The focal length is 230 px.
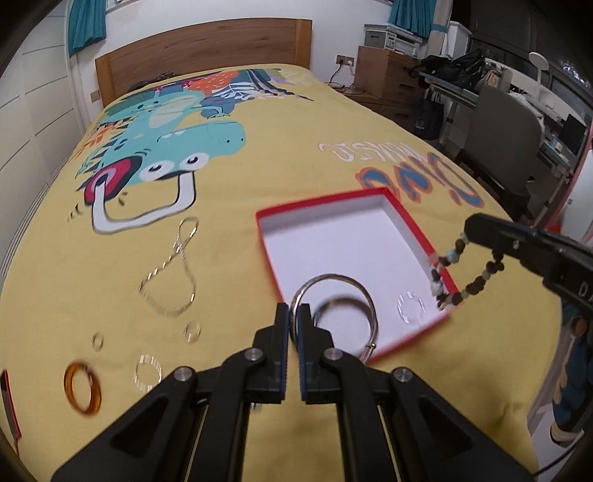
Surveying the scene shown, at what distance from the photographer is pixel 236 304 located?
0.811 ft

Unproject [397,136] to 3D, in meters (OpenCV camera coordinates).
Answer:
(0.326, -0.352, 0.593)

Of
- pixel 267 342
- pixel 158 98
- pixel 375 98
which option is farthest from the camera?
pixel 375 98

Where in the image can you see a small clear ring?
[410,308]

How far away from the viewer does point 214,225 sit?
1.032ft

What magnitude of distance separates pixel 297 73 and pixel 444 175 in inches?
42.97

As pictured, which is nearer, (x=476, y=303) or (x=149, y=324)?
(x=149, y=324)

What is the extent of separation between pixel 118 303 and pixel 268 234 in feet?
0.764

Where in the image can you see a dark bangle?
(326,304)

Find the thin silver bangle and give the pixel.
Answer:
[365, 295]

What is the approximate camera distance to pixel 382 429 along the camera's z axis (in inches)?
1.71

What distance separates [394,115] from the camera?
4.834 ft

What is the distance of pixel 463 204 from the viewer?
385 millimetres

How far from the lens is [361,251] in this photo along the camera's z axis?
0.296m

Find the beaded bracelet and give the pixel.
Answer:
(478, 280)

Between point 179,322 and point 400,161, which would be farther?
point 400,161

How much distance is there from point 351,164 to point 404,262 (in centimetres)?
24.8

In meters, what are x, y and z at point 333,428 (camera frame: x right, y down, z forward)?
(0.039, 0.173, 0.168)

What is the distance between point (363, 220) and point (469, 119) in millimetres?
1860

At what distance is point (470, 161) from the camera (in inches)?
33.58

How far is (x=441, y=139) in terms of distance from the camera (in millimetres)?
1469

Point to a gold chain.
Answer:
(174, 274)

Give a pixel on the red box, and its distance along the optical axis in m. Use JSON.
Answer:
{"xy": [418, 232], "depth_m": 0.278}
